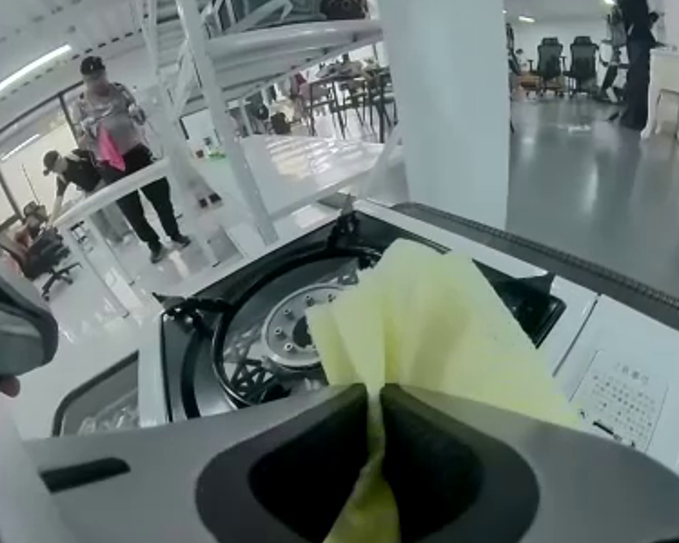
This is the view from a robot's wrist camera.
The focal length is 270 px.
[INFO] direct distance the burner at pixel (282, 336)–the spot at (151, 349): 4.4 in
[INFO] closest to lens, the cloth at pixel (432, 329) or the burner at pixel (282, 336): the cloth
[INFO] the spot at (287, 362) range from camera: 6.0 in
